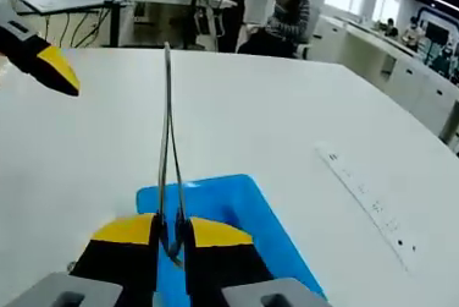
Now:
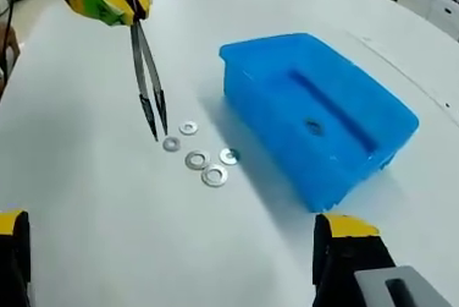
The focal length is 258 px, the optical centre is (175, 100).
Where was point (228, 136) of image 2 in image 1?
hidden
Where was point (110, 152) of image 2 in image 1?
[24, 261]
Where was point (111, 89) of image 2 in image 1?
[41, 192]
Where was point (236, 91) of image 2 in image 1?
hidden
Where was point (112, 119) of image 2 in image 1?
[33, 227]
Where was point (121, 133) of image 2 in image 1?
[36, 245]
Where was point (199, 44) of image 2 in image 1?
[141, 153]
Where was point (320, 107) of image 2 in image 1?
hidden
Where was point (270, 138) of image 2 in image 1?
[162, 292]
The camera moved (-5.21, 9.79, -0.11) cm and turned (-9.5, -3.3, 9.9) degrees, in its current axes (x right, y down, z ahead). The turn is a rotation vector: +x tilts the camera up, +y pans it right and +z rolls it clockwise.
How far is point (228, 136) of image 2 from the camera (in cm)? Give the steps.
In image 1: hidden, so can't triangulate
Estimated depth ≈ 22.1 cm
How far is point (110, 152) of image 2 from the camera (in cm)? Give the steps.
In image 1: (24, 261)
Lens distortion: too large to triangulate
Estimated depth ≈ 21.2 cm
